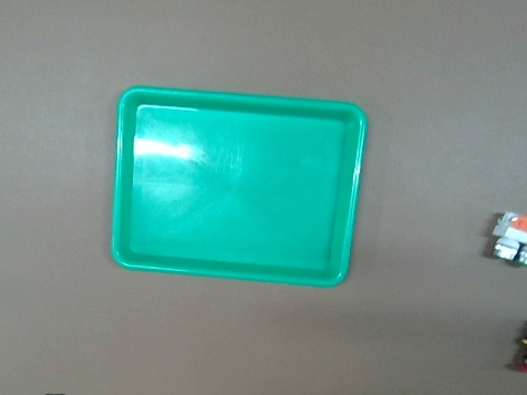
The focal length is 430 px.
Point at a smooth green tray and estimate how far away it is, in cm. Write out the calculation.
Location: (237, 185)
Opposite edges: (115, 174), (356, 196)
Size in pixels = √((356 - 115)² + (196 - 174)²) = 242 px
Real size ≈ 33.8 cm
Distance = focal length × real size / size in pixels = 430 × 33.8 / 242 = 60.1 cm
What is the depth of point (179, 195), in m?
0.623
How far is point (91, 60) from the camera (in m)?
0.595
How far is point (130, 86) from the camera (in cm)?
59.9
